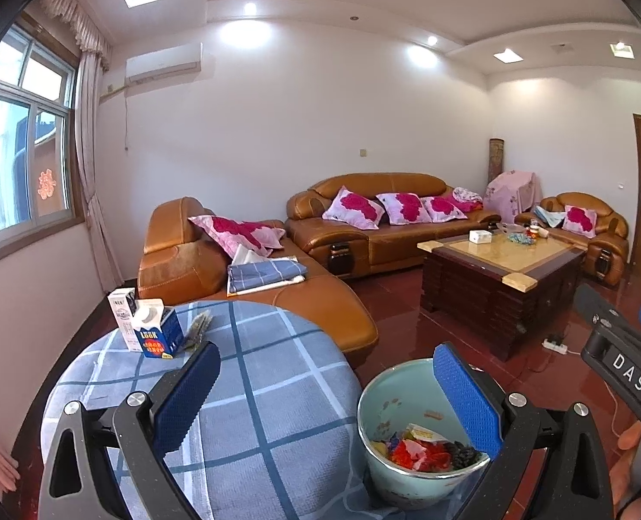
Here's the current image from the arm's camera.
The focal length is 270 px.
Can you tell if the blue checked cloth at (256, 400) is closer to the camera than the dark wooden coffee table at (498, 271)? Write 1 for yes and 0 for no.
1
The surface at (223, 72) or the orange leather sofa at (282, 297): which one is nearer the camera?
the orange leather sofa at (282, 297)
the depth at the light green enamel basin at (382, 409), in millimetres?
388 mm
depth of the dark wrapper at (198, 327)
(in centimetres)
49.7 cm
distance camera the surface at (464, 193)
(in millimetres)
2666 mm
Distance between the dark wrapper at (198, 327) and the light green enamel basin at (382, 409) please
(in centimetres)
38.8 cm
